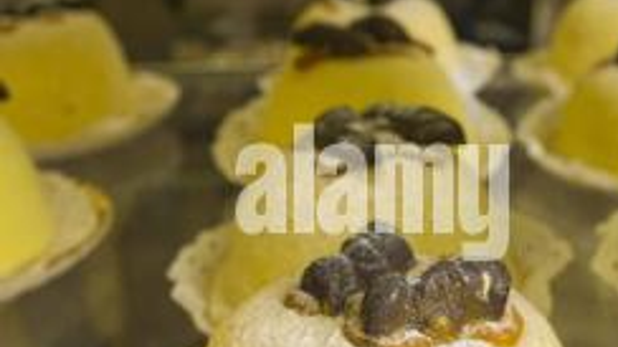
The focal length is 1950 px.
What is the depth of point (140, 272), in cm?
61.5
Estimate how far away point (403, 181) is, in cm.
53.0
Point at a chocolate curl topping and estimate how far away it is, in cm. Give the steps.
Location: (353, 39)
Endpoints: (292, 39), (426, 46)
Span in pixels = √((426 − 292)² + (46 − 39)²) = 134 px
Physical span ≈ 4.5 cm
Depth = focal length × physical span ÷ span in pixels = 1950 × 4.5 ÷ 134 = 65.5 cm
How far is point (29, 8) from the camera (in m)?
0.697
